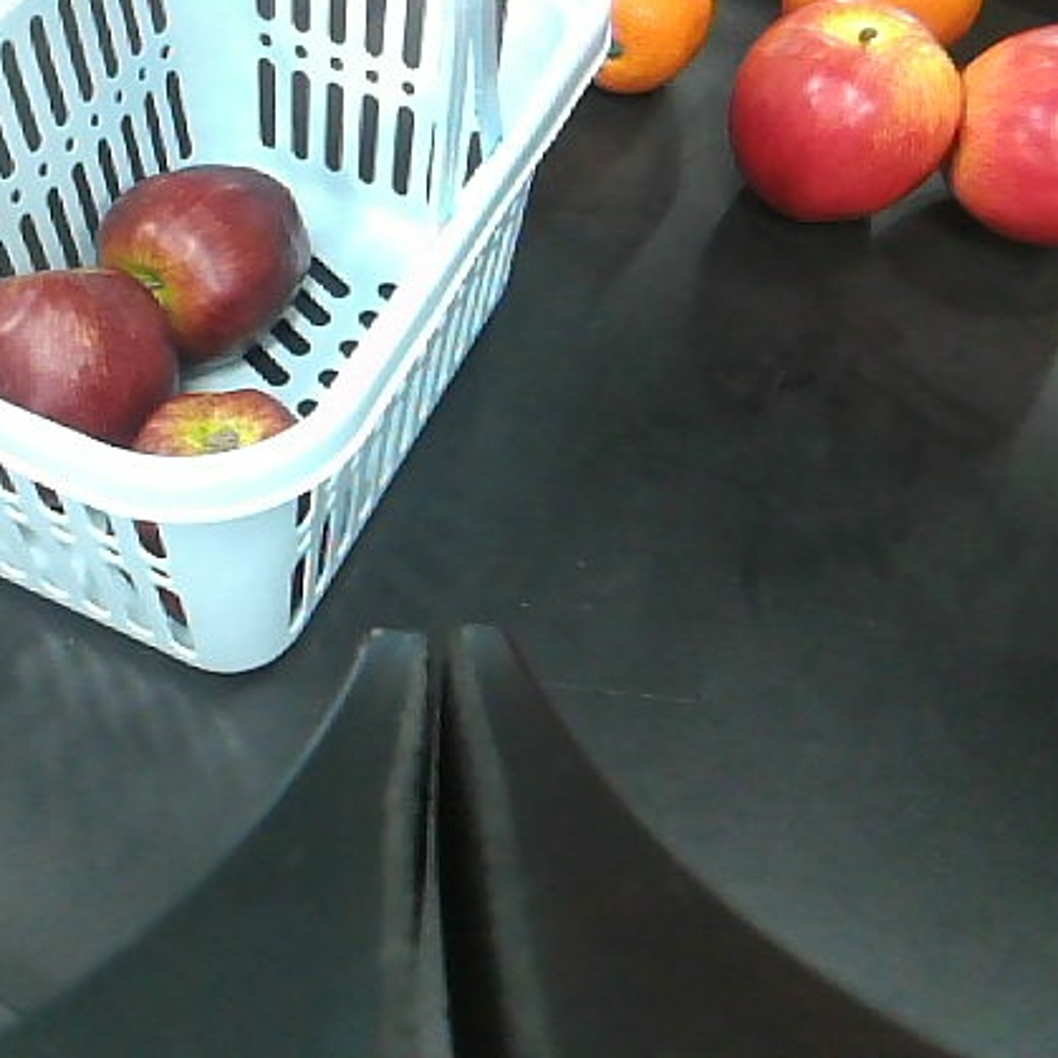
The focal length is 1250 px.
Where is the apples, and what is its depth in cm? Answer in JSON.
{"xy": [205, 253], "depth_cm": 45.3}
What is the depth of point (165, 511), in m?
0.291
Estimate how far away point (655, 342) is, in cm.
54.2
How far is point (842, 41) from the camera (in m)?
0.520
